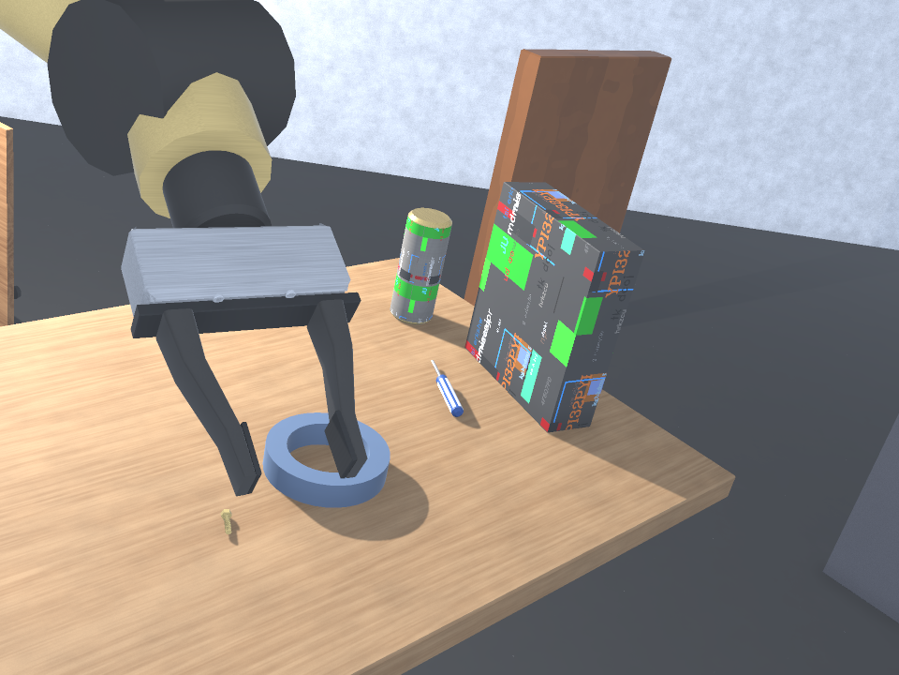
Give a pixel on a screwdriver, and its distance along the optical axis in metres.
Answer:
(449,394), 1.047 metres

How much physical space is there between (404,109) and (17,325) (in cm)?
319.4

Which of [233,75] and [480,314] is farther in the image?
[480,314]

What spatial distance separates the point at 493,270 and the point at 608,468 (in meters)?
0.257

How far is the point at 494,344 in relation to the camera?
111.6 centimetres

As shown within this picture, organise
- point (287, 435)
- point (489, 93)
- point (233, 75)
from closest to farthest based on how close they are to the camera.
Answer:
point (233, 75) < point (287, 435) < point (489, 93)

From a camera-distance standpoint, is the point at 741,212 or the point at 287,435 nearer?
the point at 287,435

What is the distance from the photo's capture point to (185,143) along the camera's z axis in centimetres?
46.7

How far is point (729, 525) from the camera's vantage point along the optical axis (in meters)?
2.398

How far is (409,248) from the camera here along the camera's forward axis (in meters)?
1.157

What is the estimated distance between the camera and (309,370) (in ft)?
3.467

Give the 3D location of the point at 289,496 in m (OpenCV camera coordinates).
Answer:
(-0.139, 0.138, 0.861)

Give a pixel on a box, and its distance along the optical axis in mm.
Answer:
[552, 303], 1017 mm

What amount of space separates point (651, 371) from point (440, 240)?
200.8cm

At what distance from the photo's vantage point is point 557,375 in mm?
1018

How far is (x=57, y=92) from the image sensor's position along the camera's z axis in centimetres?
50.7

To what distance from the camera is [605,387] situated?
289.4cm

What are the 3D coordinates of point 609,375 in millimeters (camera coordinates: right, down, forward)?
(479, 114, 2966)

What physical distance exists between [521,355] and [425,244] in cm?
18.2
